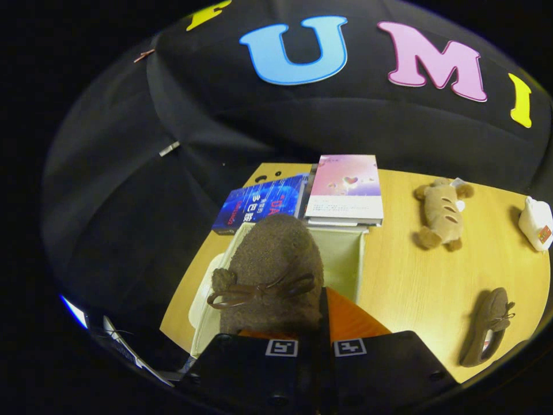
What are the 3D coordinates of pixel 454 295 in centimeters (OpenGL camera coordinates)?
(35.1, -21.1, -21.4)

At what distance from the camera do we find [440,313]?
205 mm

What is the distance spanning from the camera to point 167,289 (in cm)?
72.6

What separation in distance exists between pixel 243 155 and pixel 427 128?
0.77 metres

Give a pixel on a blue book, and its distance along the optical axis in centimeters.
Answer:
[260, 203], 51.6 centimeters

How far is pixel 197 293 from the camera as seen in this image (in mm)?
430

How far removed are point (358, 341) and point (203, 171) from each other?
996 mm

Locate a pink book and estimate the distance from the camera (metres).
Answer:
(346,187), 0.399 metres

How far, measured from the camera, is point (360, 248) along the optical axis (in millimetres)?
218

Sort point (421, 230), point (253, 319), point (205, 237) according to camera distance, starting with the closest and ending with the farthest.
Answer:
point (253, 319) < point (421, 230) < point (205, 237)

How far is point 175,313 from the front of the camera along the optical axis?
39.9 cm

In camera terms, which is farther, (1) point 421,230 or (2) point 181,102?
(2) point 181,102

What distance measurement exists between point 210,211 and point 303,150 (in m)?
0.62

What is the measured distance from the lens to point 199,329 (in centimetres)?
19.4

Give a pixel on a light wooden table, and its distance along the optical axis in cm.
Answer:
[416,288], 27.1 cm

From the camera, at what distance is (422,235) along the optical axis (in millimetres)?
316

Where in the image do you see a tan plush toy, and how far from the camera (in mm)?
(442, 213), 302 mm

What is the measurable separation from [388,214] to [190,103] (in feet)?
3.03

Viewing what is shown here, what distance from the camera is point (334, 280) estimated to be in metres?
0.34

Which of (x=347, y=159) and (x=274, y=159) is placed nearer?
(x=347, y=159)

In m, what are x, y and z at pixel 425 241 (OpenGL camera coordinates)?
(0.314, -0.082, -0.305)
